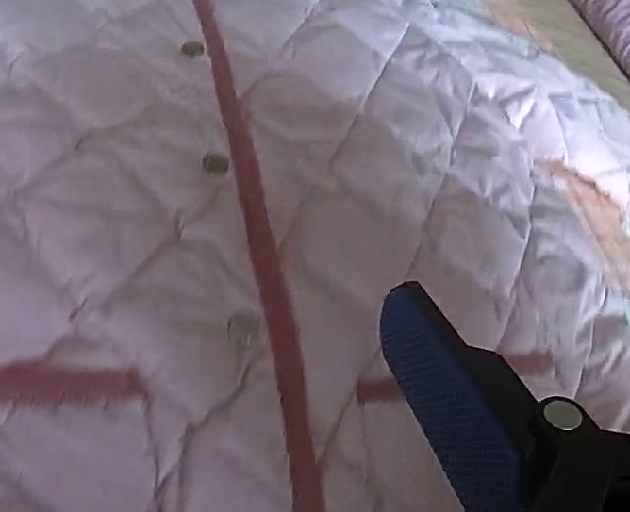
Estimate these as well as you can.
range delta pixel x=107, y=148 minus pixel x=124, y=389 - 63mm.
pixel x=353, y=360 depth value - 283mm.
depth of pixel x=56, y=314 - 227mm.
